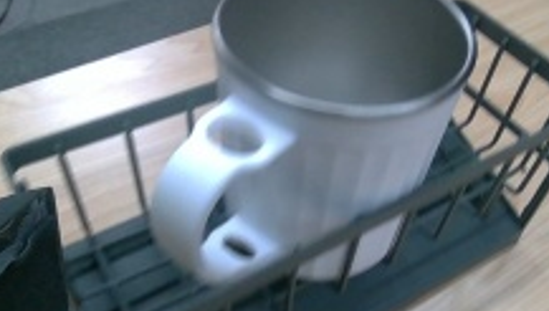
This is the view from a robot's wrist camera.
Q: Which of the two, the spot at [499, 269] or the spot at [74, 39], is further from the camera?
A: spot at [74, 39]
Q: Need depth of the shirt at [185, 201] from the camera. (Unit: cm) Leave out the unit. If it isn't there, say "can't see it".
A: can't see it
Q: how far is it the spot at [44, 59] to the spot at [74, 233]
(Unit: cm) Leave out the unit.
A: 130.8
Q: Find a white steel-lined mug and give the pixel. If it isn't there, say "can't see it".
A: [337, 109]
